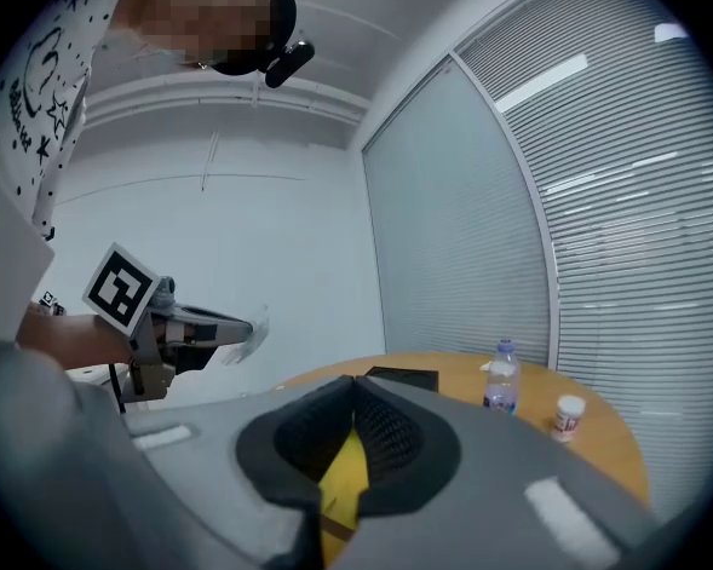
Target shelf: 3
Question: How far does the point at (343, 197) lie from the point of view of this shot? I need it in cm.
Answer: 165.8

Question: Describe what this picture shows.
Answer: A gripper holding something yellow is in the foreground, with a person using another hand-held gripper on the left and a wooden table holding a few items in a room with glass panels and blinds.

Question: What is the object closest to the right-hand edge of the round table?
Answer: It is a small white container with a white lid and a printed label.

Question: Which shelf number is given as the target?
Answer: The target shelf is number 3.

